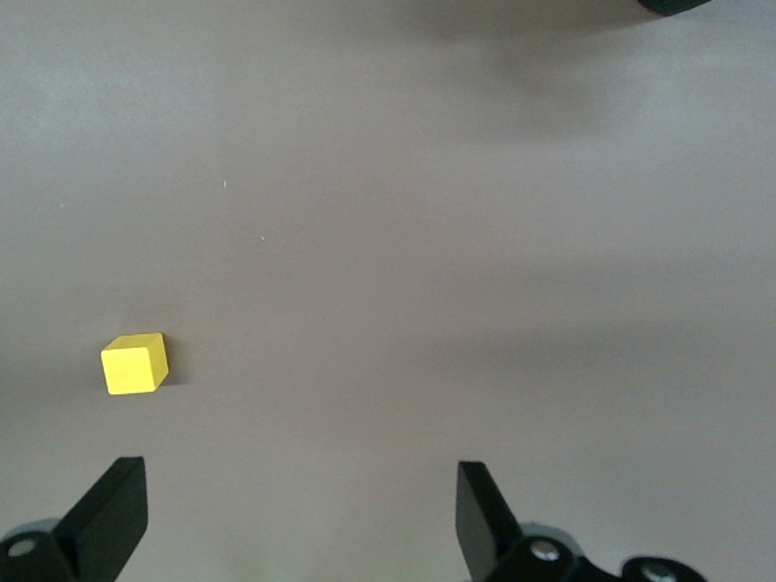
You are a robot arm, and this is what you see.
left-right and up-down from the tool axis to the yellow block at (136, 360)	19.5 cm to the left, 6.4 cm down
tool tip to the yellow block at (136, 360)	42.4 cm
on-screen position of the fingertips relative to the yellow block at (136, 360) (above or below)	below
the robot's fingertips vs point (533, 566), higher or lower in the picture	higher
